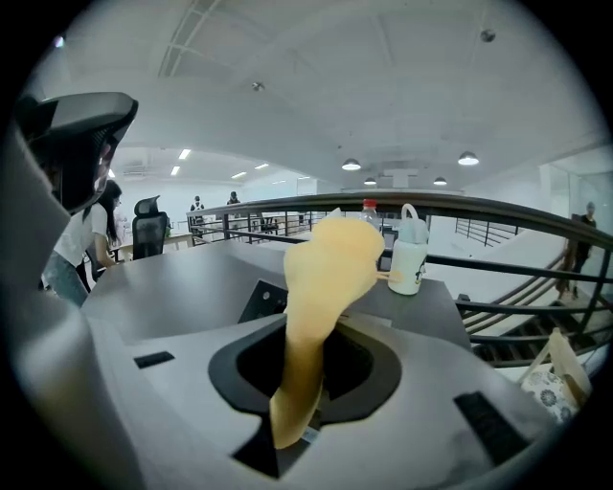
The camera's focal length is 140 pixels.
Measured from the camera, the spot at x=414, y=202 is 44 cm away.
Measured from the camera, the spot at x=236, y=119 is 220 cm away.
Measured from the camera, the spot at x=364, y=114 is 269 cm away.
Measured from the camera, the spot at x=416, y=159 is 418 cm away.
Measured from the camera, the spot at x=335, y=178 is 586 cm away.
